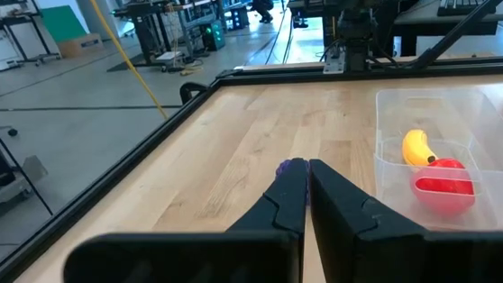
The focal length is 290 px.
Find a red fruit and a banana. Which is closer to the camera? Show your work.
Red fruit: at (443, 187), depth ≈ 28.7 cm
Banana: at (418, 153), depth ≈ 36.6 cm
Depths: 28.7 < 36.6
Answer: red fruit
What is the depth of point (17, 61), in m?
5.373
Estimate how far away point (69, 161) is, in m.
2.275
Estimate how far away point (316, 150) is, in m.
0.464
